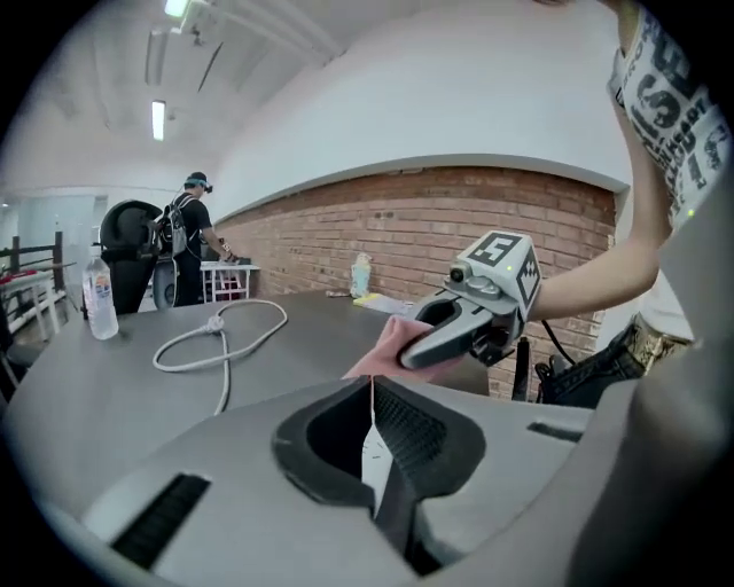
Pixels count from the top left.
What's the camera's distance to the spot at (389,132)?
0.68 metres
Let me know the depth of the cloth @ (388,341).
0.15 metres
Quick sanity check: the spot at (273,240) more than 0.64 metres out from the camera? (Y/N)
Y
